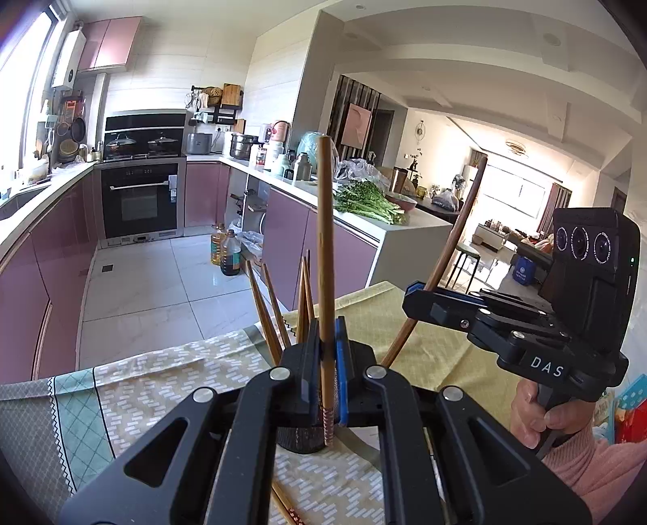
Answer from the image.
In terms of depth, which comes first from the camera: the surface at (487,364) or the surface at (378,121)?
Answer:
Between the surface at (487,364) and the surface at (378,121), the lens is nearest to the surface at (487,364).
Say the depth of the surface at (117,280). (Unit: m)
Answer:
The distance from the camera to the surface at (117,280) is 1.35 meters.
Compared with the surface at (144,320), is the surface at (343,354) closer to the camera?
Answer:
Yep
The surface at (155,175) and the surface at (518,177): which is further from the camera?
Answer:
Comparing the surface at (518,177) and the surface at (155,175), the more distant object is the surface at (518,177).
